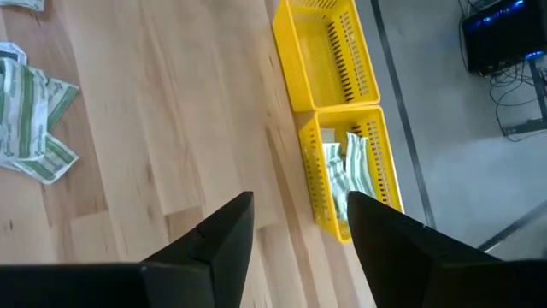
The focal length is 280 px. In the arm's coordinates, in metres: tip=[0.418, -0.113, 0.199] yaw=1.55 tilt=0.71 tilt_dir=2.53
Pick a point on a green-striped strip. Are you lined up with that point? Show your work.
Green-striped strip: at (26, 122)
Where the gripper would land if lowered straight down: (201, 208)
Error right in the picture ≈ -0.151 m
Error up in the picture ≈ 0.068 m
Picture right, in the arm's axes = (cos(yaw), sin(yaw)) = (cos(1.55), sin(1.55)) = (0.021, 1.000)
Picture up, in the arm's axes = (-sin(yaw), cos(yaw)) = (-1.000, 0.021)
Move = error right × picture right + error up × picture up = -0.151 × (0.021, 1.000) + 0.068 × (-1.000, 0.021) = (-0.071, -0.150) m
New position = tip + move = (0.418, -0.113) + (-0.071, -0.150) = (0.347, -0.263) m
Distance to move = √((-0.071)² + (-0.150)²) = 0.166 m
Lined up (within 0.02 m)? 0.166 ≥ 0.02, so no
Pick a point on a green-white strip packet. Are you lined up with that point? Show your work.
Green-white strip packet: at (49, 167)
Where the gripper would land if lowered straight down: (201, 208)
Error right in the picture ≈ -0.131 m
Error up in the picture ≈ 0.032 m
Picture right, in the arm's axes = (cos(yaw), sin(yaw)) = (cos(1.55), sin(1.55)) = (0.021, 1.000)
Picture up, in the arm's axes = (-sin(yaw), cos(yaw)) = (-1.000, 0.021)
Move = error right × picture right + error up × picture up = -0.131 × (0.021, 1.000) + 0.032 × (-1.000, 0.021) = (-0.035, -0.130) m
New position = tip + move = (0.418, -0.113) + (-0.035, -0.130) = (0.383, -0.243) m
Distance to move = √((-0.035)² + (-0.130)²) = 0.135 m
Lined up (within 0.02 m)? 0.135 ≥ 0.02, so no
